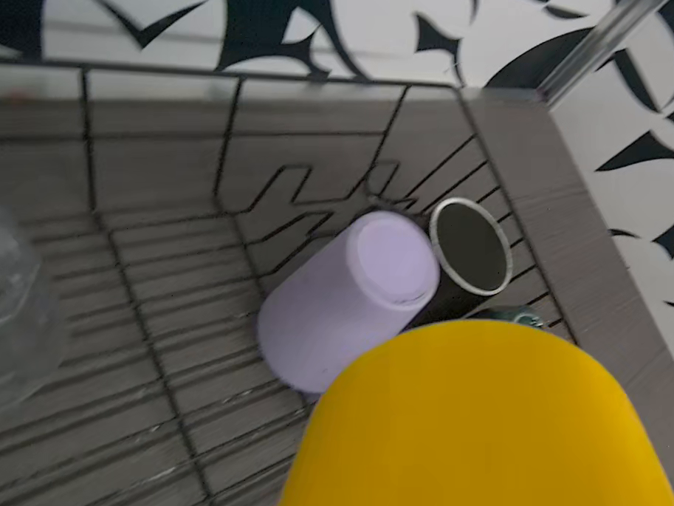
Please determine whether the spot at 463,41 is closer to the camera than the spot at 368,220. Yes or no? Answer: no
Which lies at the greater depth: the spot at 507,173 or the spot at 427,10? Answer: spot at 507,173
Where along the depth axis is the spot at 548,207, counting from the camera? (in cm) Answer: 66.8
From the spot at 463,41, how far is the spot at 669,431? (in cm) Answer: 56.1
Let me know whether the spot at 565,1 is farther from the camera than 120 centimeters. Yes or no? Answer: no
